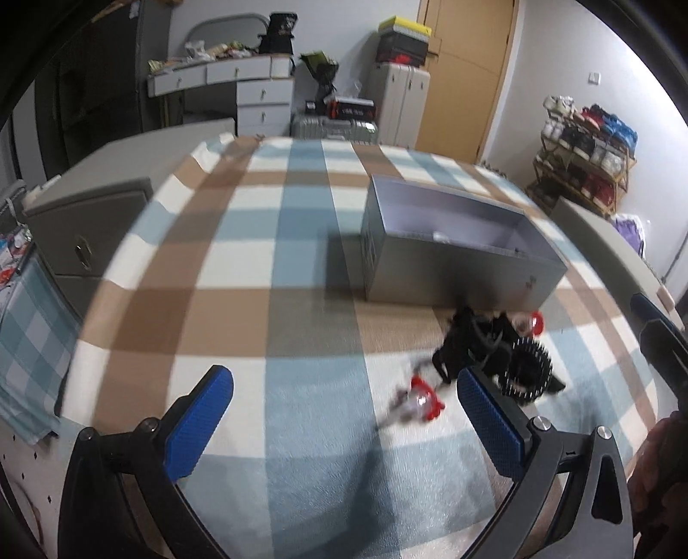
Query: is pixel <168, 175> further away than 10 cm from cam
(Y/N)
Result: Y
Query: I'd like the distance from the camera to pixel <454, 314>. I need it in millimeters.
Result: 201 mm
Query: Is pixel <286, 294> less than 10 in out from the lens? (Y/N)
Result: Y
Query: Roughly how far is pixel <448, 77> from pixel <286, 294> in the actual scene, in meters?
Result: 2.39 m
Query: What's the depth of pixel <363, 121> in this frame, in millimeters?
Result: 1229 mm
